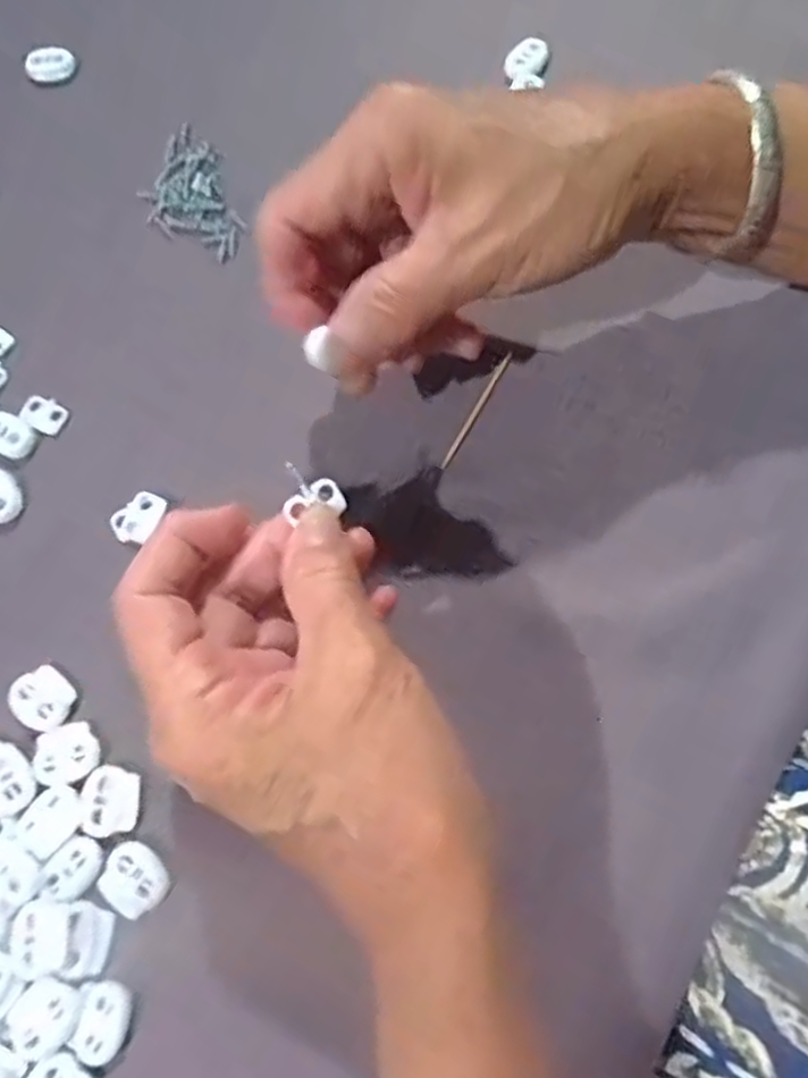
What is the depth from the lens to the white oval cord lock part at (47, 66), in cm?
36.4
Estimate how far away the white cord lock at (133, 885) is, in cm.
25.4
